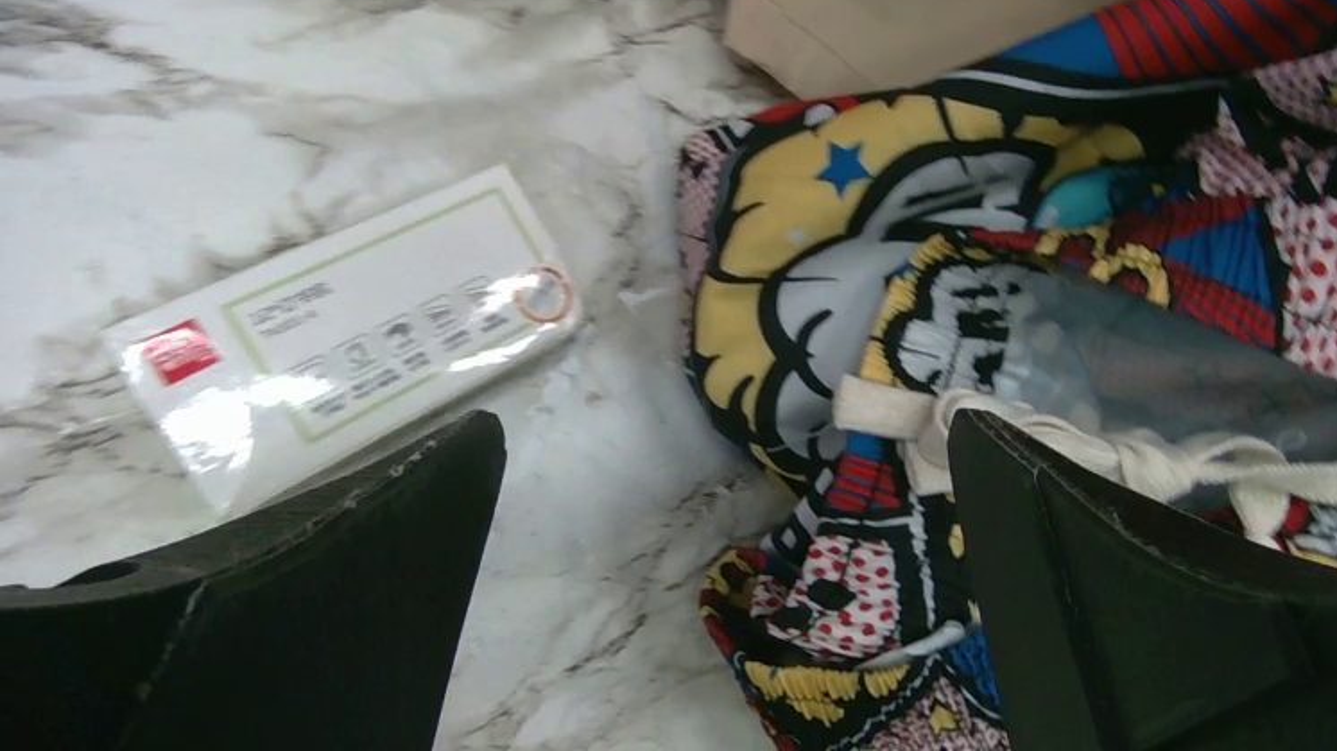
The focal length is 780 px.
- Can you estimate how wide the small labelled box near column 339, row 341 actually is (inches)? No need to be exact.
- 2 in
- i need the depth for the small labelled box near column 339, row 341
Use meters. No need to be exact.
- 0.20 m
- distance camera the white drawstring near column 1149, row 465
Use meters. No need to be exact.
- 0.19 m
